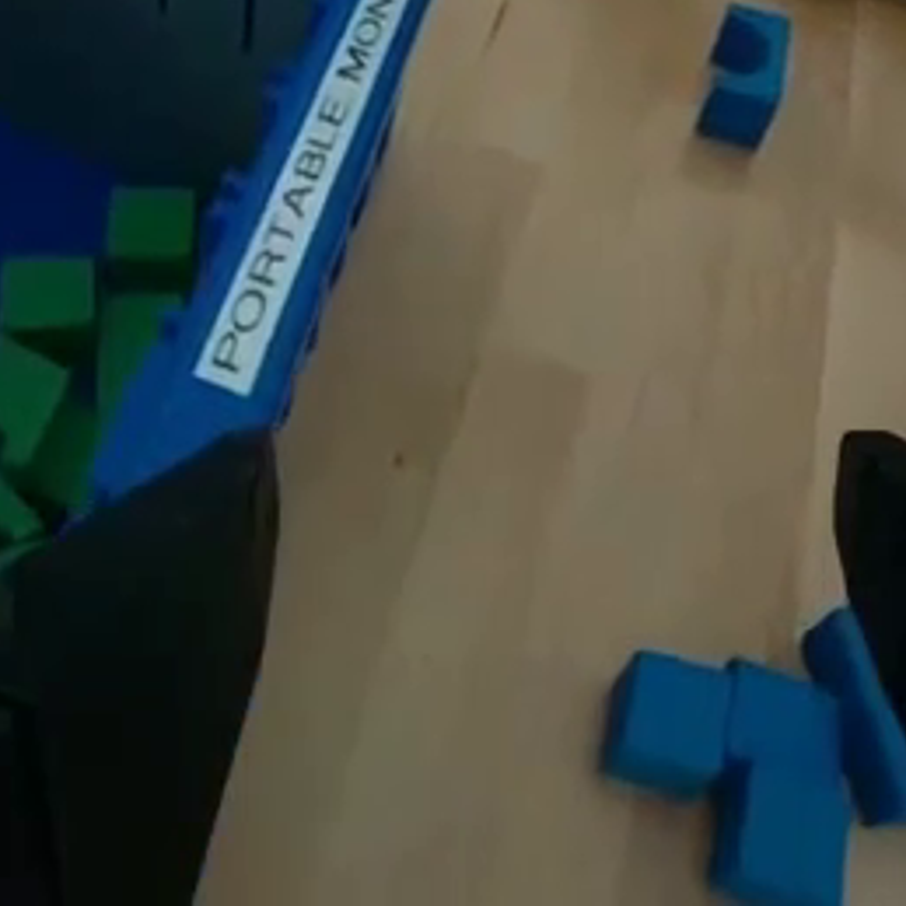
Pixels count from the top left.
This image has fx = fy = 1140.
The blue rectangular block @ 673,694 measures 1.3 inches across.
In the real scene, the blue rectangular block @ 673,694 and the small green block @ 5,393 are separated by 8.9 inches, point to point.
